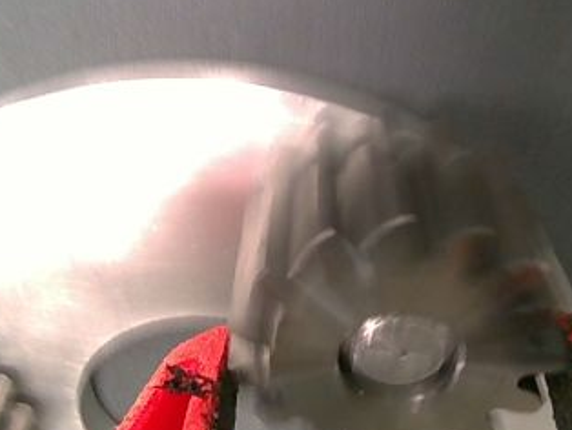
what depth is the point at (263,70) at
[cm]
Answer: 10.1
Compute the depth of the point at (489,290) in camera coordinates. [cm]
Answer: 7.9
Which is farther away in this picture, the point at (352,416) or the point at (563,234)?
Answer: point at (563,234)
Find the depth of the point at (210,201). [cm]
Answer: 10.8
